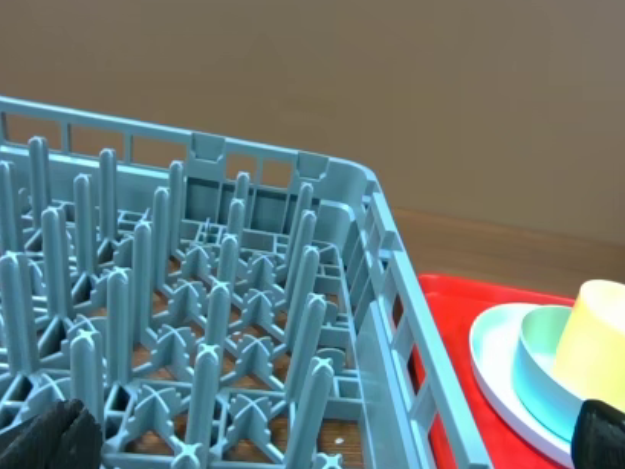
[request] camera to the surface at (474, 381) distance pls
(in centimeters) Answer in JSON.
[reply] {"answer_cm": 37}
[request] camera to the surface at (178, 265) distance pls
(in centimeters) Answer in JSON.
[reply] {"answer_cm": 42}
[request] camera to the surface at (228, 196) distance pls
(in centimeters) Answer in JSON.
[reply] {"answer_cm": 46}
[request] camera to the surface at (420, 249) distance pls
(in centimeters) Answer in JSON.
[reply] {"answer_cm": 56}
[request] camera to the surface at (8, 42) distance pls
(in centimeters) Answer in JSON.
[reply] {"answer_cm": 54}
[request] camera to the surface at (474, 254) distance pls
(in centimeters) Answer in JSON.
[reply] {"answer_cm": 57}
